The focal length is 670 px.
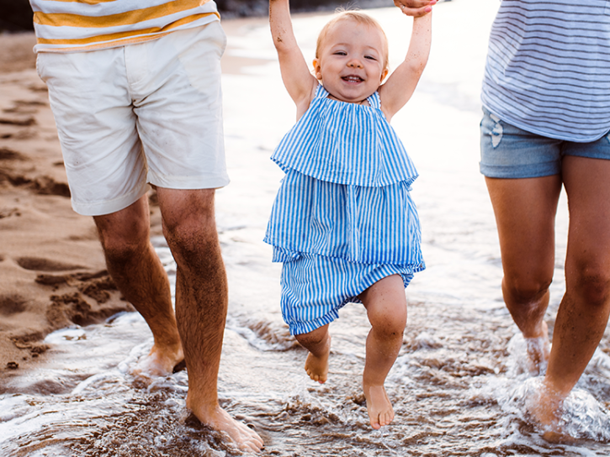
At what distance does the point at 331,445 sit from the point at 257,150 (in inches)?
170

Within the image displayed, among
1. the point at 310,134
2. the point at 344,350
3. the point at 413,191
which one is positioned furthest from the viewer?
the point at 413,191

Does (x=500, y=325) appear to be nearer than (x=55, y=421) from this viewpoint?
No

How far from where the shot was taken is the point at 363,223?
2.21 meters

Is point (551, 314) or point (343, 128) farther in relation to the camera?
point (551, 314)

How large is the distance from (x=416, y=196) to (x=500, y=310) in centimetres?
187

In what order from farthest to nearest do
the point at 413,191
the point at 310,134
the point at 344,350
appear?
the point at 413,191, the point at 344,350, the point at 310,134

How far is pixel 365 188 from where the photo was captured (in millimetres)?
2211

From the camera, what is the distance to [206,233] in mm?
2284

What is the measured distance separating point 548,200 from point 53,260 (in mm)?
2586

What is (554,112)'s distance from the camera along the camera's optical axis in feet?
7.53

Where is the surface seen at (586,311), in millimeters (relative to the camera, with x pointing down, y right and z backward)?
(289, 984, -2331)

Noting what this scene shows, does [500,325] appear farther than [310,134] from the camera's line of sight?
Yes

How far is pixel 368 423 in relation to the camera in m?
2.50

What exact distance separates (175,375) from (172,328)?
0.20 m

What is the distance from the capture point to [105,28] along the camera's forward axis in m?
2.16

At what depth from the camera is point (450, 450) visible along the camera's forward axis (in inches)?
91.1

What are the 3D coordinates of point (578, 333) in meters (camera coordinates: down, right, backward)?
(0.37, 0.97, -2.37)

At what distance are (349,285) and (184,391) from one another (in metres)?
0.90

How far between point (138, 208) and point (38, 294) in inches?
42.9

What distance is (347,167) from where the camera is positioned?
2.18 meters

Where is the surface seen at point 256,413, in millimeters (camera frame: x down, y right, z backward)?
(698, -183, -2558)

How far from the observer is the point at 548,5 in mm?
2221
